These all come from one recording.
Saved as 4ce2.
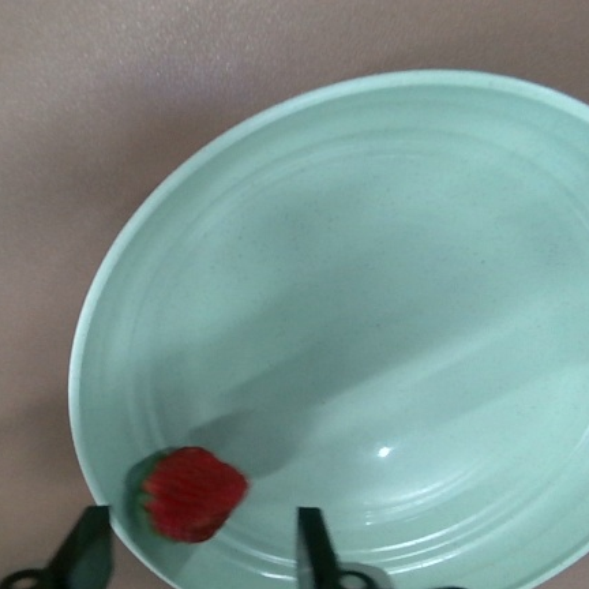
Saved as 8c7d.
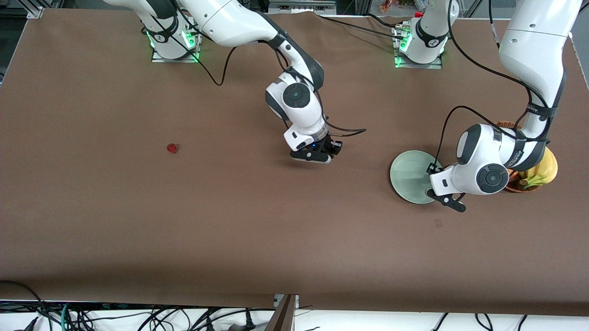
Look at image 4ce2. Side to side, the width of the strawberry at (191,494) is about 2.9 cm.
